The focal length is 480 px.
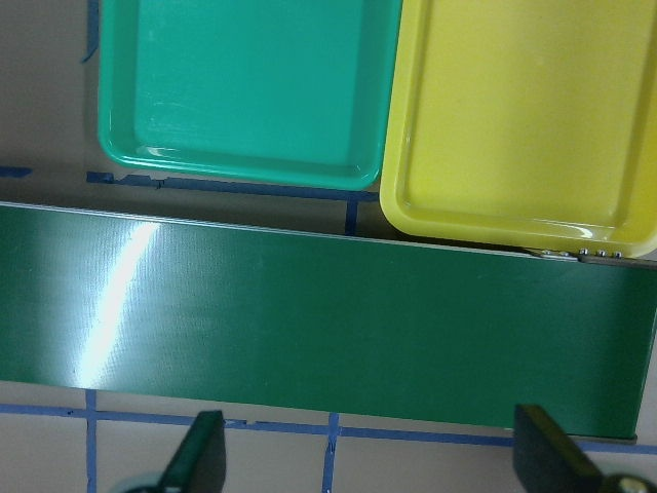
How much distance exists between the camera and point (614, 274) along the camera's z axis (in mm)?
385

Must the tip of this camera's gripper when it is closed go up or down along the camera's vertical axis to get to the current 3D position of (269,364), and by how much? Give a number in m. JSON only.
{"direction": "down", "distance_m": 0.040}

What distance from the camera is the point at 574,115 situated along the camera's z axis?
43.4cm

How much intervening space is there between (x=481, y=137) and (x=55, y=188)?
39.8 cm

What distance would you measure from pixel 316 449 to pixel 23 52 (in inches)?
18.36

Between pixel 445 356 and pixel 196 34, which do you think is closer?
pixel 445 356

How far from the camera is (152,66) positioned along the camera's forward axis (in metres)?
0.426

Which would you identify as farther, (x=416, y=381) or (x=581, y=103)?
(x=581, y=103)

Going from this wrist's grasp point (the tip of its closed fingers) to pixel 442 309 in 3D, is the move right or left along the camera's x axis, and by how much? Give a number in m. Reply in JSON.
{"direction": "right", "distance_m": 0.080}

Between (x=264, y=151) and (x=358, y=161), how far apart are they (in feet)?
0.285

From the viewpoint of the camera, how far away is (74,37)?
42.5 cm

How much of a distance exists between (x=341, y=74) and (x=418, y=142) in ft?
0.302

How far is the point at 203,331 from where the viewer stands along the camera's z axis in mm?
392

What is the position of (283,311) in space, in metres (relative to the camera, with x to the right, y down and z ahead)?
(-0.038, 0.053, 0.389)

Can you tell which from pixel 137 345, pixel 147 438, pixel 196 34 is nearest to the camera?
pixel 137 345

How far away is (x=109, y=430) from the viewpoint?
1.588ft

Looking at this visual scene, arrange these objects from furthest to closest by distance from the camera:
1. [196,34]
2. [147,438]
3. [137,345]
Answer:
[147,438]
[196,34]
[137,345]

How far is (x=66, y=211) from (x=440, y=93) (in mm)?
332

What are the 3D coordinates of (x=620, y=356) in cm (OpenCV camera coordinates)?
(24.1, 9.2, 39.5)

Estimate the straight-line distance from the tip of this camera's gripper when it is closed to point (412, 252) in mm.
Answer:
235

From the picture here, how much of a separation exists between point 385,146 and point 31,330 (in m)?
0.332

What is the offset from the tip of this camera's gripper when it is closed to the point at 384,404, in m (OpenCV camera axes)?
(0.033, 0.075, 0.241)

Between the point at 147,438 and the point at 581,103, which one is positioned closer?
the point at 581,103

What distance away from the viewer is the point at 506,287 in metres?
0.387

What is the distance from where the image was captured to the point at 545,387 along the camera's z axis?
0.399 m

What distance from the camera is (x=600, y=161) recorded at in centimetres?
44.0

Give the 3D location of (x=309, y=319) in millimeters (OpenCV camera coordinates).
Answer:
(-17, 60, 390)
